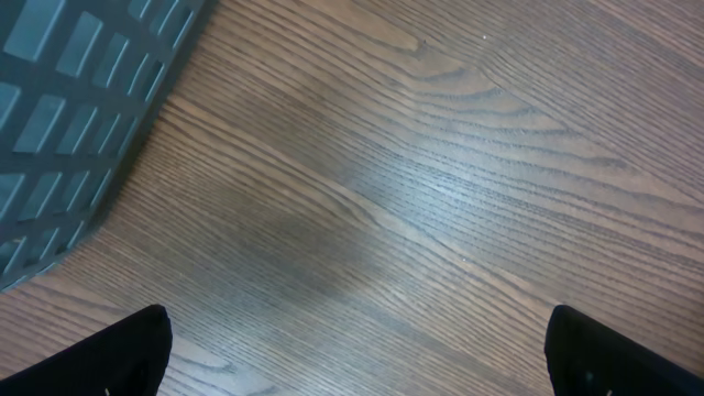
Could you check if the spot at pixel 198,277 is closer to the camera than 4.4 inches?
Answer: No
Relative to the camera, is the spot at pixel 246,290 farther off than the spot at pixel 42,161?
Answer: Yes
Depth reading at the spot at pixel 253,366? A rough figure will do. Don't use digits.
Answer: Eleven inches
